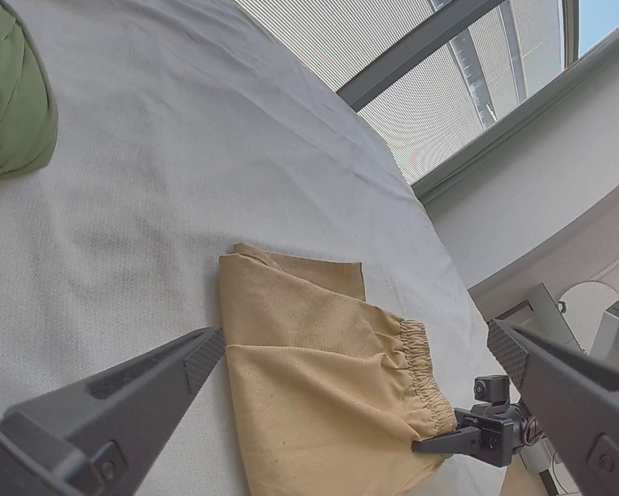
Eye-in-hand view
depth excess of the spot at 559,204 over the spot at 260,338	49.2 in
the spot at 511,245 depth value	65.7 in
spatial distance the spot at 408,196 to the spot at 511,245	44.1 in
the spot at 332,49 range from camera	44.3 in
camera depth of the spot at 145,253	7.9 in
